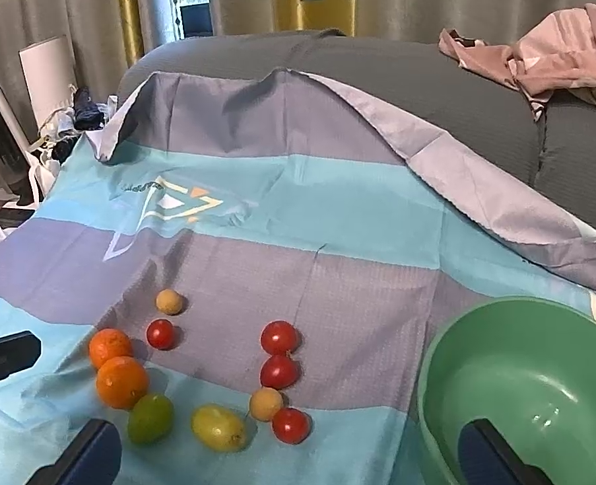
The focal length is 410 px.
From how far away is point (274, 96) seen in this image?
2.004ft

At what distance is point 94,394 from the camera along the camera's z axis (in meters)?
0.308

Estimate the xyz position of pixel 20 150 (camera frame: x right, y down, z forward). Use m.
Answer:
(-0.997, -0.377, 1.207)

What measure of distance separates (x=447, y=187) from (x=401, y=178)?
71mm

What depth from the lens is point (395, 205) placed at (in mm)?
539

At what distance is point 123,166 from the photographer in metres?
0.672

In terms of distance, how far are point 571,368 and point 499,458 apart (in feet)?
0.903

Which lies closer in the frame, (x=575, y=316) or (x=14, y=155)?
(x=575, y=316)

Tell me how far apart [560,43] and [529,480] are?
63.0 cm

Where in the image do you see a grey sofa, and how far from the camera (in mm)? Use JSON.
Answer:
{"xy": [425, 81], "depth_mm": 558}

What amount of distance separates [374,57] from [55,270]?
0.557 meters

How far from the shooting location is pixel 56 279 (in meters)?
0.444

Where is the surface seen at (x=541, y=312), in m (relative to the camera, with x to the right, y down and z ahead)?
(0.199, 0.050, 0.284)

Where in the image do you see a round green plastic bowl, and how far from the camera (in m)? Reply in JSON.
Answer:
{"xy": [544, 405], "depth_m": 0.279}

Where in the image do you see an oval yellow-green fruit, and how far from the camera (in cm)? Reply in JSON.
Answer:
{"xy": [218, 428], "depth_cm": 26.1}

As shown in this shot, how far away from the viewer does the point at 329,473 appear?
0.242m

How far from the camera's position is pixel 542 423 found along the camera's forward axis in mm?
269

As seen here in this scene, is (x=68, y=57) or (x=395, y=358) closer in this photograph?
(x=395, y=358)

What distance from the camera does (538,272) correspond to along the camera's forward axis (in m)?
0.419

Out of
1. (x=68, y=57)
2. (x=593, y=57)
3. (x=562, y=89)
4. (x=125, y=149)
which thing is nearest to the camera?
(x=593, y=57)
